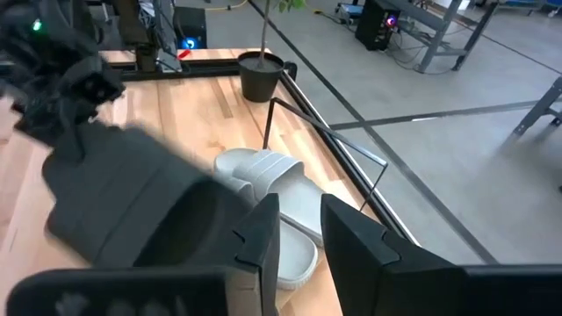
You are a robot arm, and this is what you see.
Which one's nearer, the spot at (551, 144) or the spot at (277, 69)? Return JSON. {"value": "spot at (277, 69)"}
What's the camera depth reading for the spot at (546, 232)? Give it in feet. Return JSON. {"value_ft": 5.6}
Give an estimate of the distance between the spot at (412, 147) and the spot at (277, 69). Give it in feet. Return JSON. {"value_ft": 5.8}
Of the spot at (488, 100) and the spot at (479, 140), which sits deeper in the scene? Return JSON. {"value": "spot at (488, 100)"}
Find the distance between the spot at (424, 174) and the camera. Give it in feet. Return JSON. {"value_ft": 6.4}
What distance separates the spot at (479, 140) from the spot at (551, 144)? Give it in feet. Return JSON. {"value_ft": 2.4}
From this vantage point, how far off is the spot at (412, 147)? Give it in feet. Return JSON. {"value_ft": 7.1}
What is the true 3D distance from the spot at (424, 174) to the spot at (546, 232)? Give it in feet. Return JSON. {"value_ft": 2.5}
